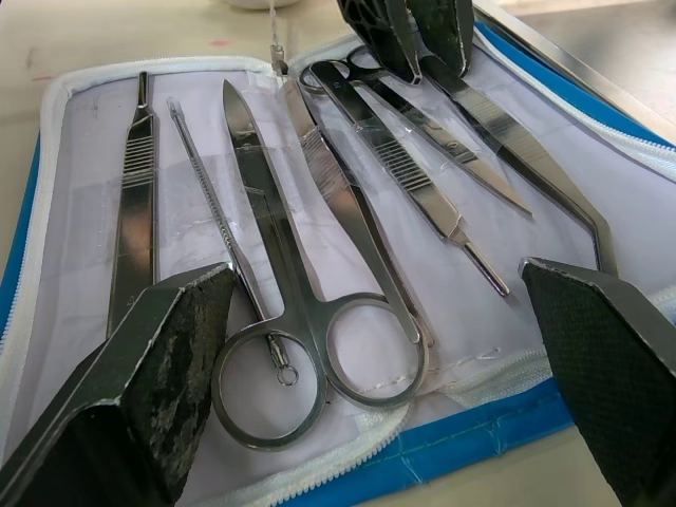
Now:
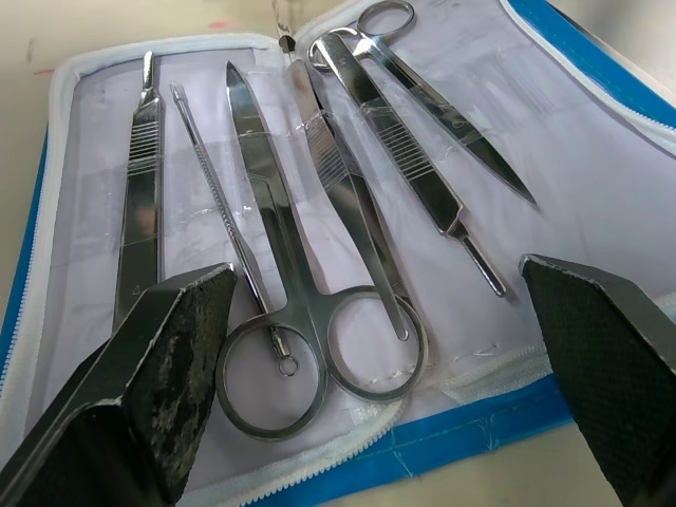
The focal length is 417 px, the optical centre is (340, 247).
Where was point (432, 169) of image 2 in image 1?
[429, 181]
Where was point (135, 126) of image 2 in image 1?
[130, 140]
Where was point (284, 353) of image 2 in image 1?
[283, 362]
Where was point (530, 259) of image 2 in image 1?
[530, 262]
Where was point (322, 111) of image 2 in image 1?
[318, 127]
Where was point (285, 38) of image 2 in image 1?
[279, 63]
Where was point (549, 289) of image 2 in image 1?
[547, 293]
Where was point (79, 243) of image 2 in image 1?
[71, 254]
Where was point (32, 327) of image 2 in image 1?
[20, 339]
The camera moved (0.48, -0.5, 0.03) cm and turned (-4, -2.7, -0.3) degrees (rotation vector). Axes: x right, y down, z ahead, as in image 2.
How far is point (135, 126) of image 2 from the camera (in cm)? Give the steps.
In image 1: (130, 140)
Lens distortion: small
Corrected for the turn = (130, 140) rotated by (4, 2.7, 0.3) degrees = (151, 110)
Shift in x = 151 - 135 = 16 px
Pixels from centre = 151 - 340 = -189 px
Depth = (focal length · move right - pixels from centre · move ahead) / shift = (417 · 0.48 - (-189) · 0.03) / 16 = (200.16 - (-5.67)) / 16 = 205.83 / 16 = 12.9 cm
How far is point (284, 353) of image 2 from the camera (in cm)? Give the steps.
In image 1: (283, 362)
Lens distortion: small
Corrected for the turn = (283, 362) rotated by (4, 2.7, 0.3) degrees = (303, 330)
Shift in y = 330 - 353 = -23 px
Pixels from centre = 330 - 247 = 83 px
Depth = (focal length · move down - pixels from centre · move ahead) / shift = (417 · (-0.5) - 83 · 0.03) / (-23) = (-208.5 - 2.49) / (-23) = -210.99 / (-23) = 9.2 cm
